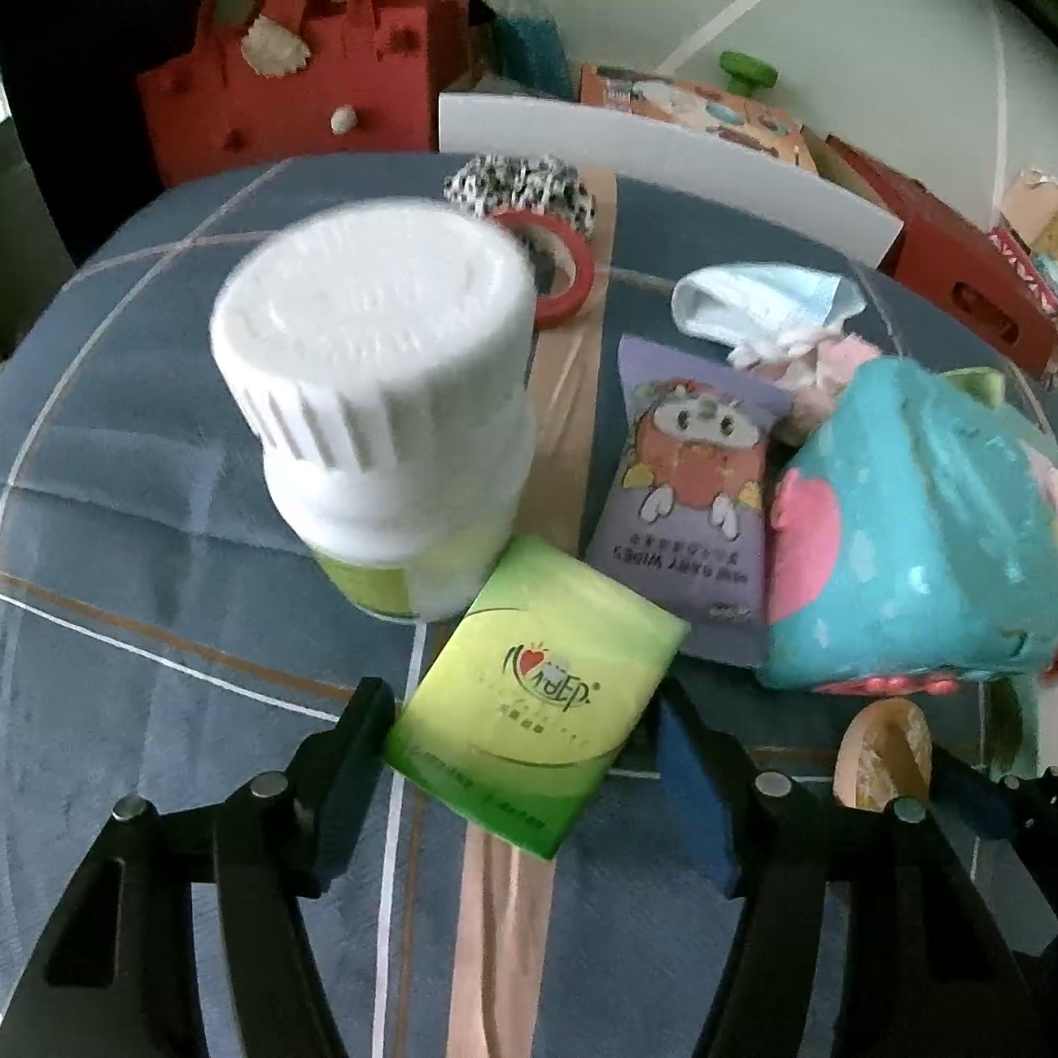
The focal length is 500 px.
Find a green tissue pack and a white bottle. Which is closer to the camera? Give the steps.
Green tissue pack: pixel (551, 666), depth ≈ 10.7 cm
White bottle: pixel (370, 343), depth ≈ 5.7 cm
Comparison: 5.7 < 10.7
Closer to the camera: white bottle
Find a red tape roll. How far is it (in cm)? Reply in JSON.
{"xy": [556, 310], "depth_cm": 17.8}
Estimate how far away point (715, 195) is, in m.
0.297
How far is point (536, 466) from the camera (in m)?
0.163
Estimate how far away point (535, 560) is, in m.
0.116
